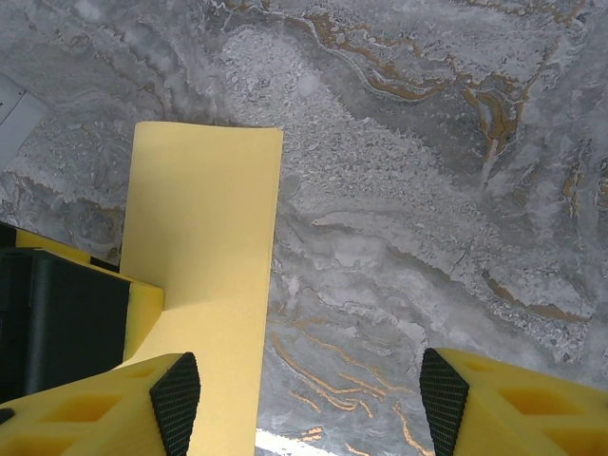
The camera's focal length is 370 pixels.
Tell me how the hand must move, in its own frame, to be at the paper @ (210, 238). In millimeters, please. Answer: 54 left; 23 down; 117 forward
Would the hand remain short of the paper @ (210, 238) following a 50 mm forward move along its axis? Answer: yes
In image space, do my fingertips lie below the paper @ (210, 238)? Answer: yes
